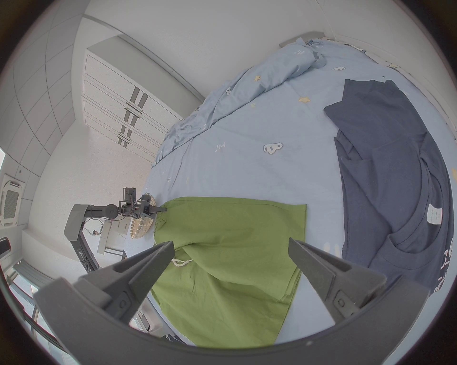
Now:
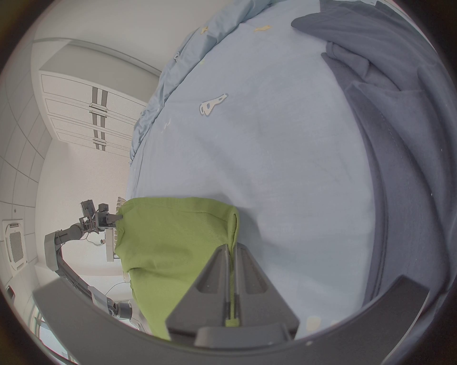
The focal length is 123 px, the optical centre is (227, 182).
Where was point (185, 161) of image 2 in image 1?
[251, 177]
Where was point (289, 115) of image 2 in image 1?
[316, 165]
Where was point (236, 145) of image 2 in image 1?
[290, 174]
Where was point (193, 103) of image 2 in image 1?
[253, 139]
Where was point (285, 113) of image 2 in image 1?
[315, 164]
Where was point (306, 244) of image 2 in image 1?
[321, 213]
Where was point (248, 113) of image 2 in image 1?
[297, 160]
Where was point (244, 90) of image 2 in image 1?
[294, 146]
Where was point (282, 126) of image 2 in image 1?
[313, 170]
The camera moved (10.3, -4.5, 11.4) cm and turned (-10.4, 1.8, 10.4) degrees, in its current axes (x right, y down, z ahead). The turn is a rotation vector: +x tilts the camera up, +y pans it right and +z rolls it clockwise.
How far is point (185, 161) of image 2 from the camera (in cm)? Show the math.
In image 1: (251, 177)
Lens distortion: small
Without the rotation = (251, 177) rotated by (10.4, -1.8, -10.4) degrees = (244, 150)
Parallax in x = 244 - 185 = 59 px
Pixels from centre = 244 - 227 = 17 px
Depth = (focal length * move right - pixels from centre * move ahead) / parallax = (123 * 10.3 - 17 * 11.4) / 59 = (1266.9 - 193.8) / 59 = 1073.1 / 59 = 18.2 cm
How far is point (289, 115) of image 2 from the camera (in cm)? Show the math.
In image 1: (316, 165)
Lens distortion: too large to triangulate
Depth by eye: about 8.2 cm
